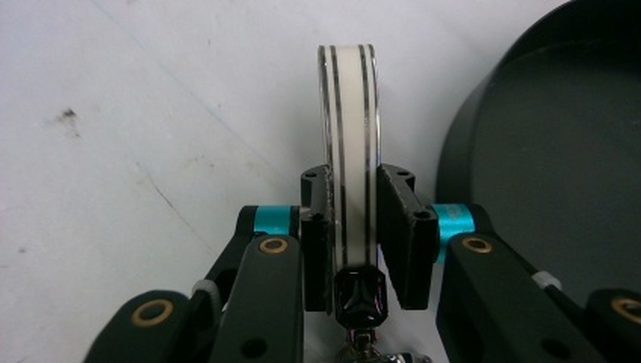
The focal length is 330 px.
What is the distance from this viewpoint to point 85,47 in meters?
0.133

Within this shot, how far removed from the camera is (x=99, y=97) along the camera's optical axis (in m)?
0.128

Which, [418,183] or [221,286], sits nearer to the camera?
[221,286]

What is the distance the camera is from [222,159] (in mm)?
123

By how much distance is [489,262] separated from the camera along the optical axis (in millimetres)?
61

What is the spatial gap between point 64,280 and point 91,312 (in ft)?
0.049

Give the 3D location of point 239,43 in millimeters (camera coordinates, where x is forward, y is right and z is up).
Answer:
(136, -34, 57)

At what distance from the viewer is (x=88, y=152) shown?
122mm

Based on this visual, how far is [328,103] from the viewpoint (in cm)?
8.8

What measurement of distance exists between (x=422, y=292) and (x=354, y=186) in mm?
32

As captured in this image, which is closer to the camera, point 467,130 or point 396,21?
point 467,130

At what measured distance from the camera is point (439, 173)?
0.122 m

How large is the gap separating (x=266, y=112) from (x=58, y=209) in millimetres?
83

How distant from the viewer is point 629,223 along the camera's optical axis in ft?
0.401

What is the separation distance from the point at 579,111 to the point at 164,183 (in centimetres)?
16.6

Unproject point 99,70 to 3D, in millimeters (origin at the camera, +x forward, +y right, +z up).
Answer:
(131, -89, 44)

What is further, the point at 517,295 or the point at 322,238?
the point at 322,238
